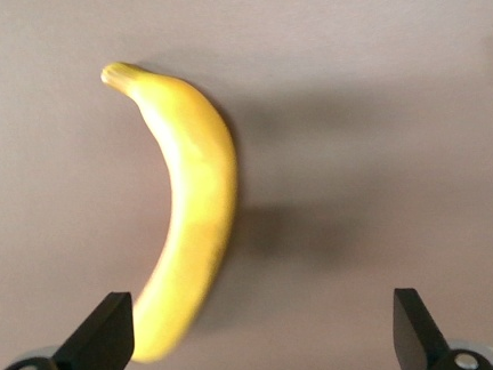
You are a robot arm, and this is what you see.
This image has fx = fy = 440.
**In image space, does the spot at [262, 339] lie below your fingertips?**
Yes.

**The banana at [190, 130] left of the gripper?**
yes

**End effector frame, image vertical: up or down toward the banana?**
Up in the wrist-cam view.

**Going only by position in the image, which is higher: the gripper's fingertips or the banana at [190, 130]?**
In the image, the banana at [190, 130] appears higher than the gripper's fingertips.

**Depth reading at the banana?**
It's roughly 257 millimetres from the lens.

